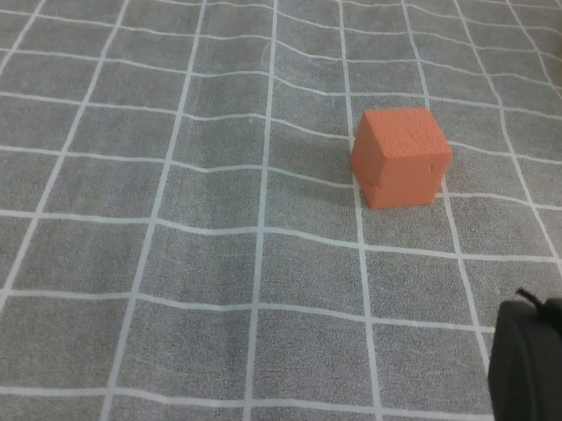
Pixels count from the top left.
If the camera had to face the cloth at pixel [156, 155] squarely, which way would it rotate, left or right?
left
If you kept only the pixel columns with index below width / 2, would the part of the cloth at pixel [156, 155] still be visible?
yes
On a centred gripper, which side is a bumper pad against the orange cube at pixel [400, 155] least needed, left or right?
left
